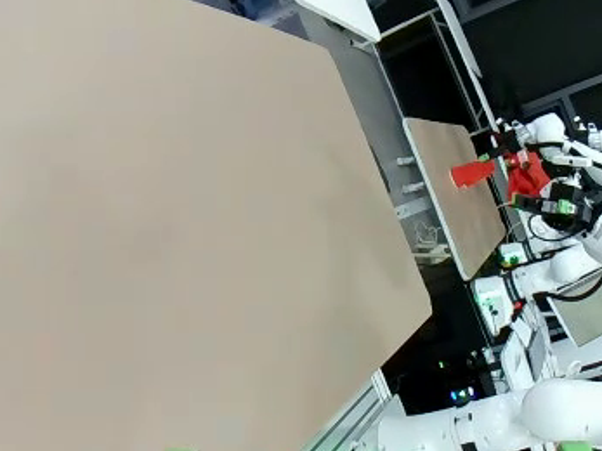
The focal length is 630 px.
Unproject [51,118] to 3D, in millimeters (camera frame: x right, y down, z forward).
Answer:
(-225, -98, 533)

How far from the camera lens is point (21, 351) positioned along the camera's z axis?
421 mm

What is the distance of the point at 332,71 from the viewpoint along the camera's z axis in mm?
1248

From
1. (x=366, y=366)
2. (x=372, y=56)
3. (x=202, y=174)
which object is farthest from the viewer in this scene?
(x=372, y=56)

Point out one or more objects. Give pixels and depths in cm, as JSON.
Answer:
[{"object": "bare beige tabletop", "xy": [56, 261], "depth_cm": 48.2}]

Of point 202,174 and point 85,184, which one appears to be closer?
point 85,184

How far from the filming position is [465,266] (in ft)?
7.15

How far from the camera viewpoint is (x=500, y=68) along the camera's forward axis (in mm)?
4286

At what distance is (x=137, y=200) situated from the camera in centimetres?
59.8

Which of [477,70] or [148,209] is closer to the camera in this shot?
[148,209]

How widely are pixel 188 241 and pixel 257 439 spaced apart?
0.702ft

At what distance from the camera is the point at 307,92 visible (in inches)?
43.08

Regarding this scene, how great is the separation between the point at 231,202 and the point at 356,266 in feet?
1.03

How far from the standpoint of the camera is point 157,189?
63.0cm

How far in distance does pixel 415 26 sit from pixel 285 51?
158.38 inches

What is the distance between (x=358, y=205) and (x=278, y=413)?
0.52 metres

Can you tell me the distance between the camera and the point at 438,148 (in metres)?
2.32

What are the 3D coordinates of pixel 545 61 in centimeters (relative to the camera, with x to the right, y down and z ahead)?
(168.7, -119.0, 411.6)
